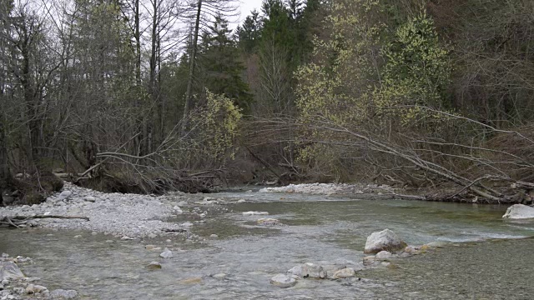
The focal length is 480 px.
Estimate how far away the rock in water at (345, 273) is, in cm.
446.5
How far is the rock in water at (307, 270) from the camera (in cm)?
449.6
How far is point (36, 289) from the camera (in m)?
3.87
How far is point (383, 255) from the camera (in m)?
5.27
